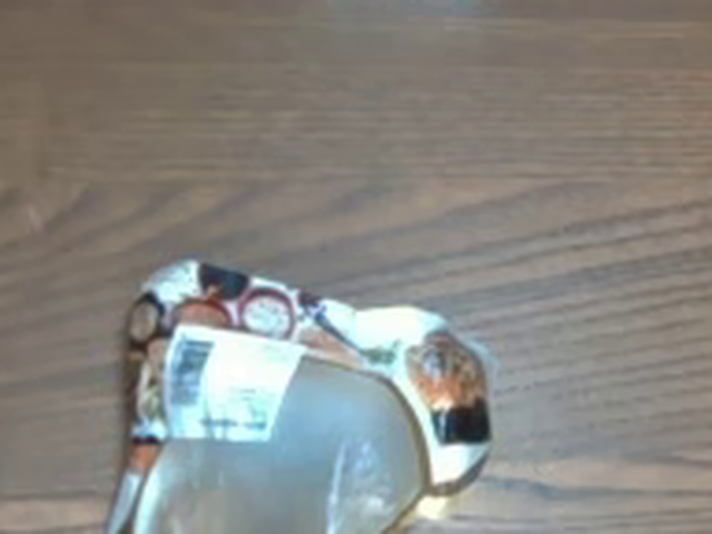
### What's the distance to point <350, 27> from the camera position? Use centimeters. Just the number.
52.8

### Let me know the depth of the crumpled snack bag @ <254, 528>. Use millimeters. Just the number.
396

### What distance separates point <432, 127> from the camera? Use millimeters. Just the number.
513

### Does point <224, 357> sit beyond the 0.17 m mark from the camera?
yes

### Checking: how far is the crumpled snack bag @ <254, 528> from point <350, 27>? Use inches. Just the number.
9.2

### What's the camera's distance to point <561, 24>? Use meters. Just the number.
0.544

